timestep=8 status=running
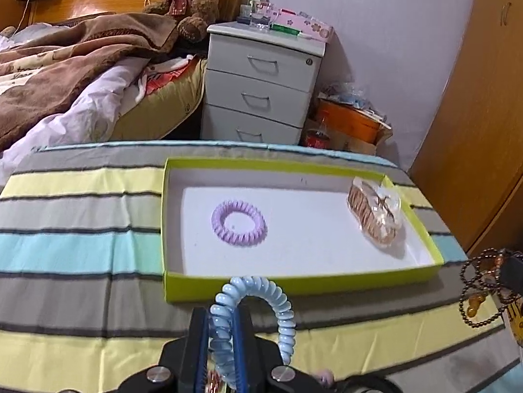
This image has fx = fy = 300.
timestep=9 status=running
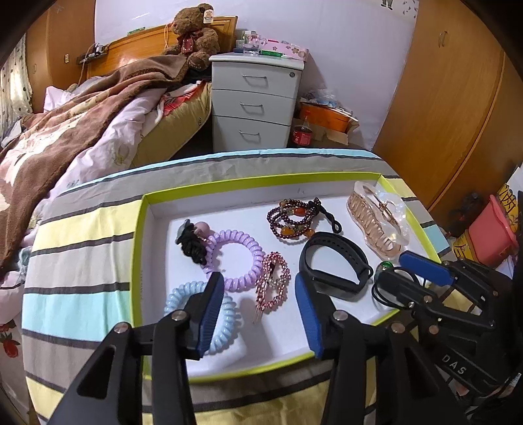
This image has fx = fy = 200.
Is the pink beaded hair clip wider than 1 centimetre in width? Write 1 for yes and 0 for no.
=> 1
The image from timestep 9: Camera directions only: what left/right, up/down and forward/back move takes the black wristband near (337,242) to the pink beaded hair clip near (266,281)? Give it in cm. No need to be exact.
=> 7 centimetres to the left, 3 centimetres down, 2 centimetres back
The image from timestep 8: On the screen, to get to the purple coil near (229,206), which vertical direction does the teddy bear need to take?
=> down
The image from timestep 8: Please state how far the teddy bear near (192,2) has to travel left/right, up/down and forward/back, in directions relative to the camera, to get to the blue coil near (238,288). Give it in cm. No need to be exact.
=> 11 centimetres to the right, 90 centimetres down, 73 centimetres back
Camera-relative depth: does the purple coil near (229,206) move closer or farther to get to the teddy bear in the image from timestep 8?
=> farther
